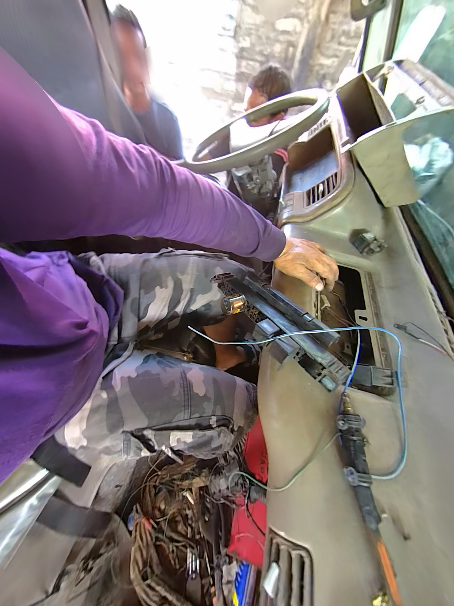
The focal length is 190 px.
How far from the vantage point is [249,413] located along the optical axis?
37.5 centimetres

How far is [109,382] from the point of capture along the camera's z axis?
1.102 feet

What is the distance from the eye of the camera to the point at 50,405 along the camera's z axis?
0.621ft

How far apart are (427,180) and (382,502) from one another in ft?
8.48

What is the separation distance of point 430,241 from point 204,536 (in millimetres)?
1066

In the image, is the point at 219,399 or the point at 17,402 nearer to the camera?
the point at 17,402

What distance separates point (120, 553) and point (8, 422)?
2.457ft

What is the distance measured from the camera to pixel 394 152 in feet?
1.35

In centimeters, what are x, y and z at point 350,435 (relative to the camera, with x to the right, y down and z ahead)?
(15.4, 16.5, 24.2)

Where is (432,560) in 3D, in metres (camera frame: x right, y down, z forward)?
(0.212, 0.265, 0.199)

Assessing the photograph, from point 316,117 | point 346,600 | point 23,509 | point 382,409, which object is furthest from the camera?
point 316,117

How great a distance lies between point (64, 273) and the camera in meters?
0.36

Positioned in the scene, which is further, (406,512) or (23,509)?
(23,509)

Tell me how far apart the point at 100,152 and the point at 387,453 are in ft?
1.52

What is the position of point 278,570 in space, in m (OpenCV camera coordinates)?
(0.054, 0.284, 0.206)

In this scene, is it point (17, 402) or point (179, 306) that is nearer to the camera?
point (17, 402)

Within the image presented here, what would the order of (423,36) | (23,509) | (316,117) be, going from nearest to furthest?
(23,509) → (316,117) → (423,36)

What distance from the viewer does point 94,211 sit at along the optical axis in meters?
0.17

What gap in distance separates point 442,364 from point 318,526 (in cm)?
28.6

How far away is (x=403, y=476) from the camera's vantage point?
0.787 ft

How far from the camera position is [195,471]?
656mm

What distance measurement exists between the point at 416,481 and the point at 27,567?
0.75m

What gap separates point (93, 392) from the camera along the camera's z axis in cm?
31.9
